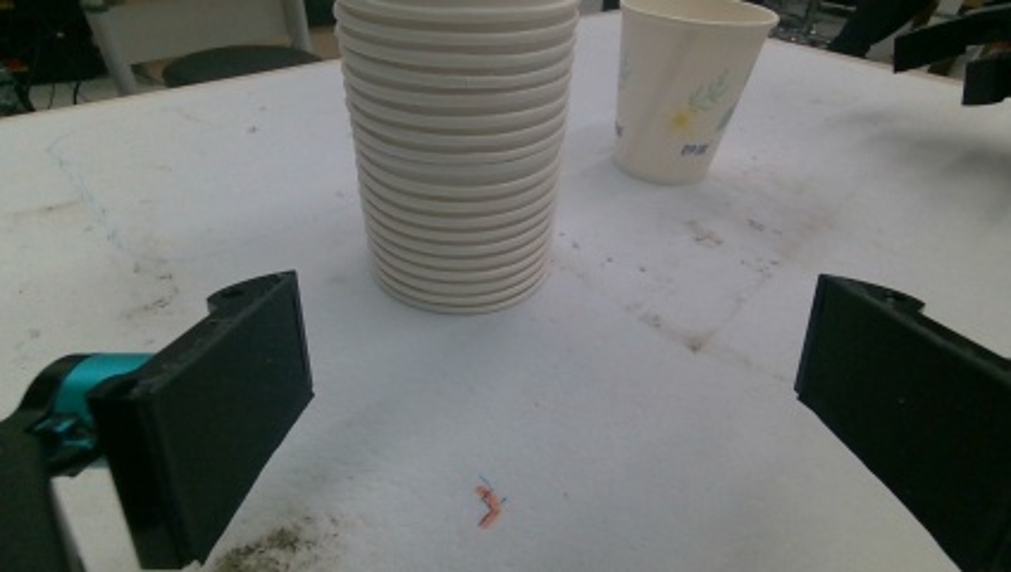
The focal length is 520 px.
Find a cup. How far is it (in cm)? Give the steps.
Position in the image: (692, 41)
Edges: (618, 87), (739, 95)
Span in pixels = √((739 − 618)² + (95 − 87)²) = 121 px
Physical span ≈ 5.8 cm
Depth = focal length × physical span ÷ span in pixels = 520 × 5.8 ÷ 121 = 24.9 cm
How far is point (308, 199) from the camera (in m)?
0.247
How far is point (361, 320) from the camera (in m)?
0.183
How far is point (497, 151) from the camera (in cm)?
15.4
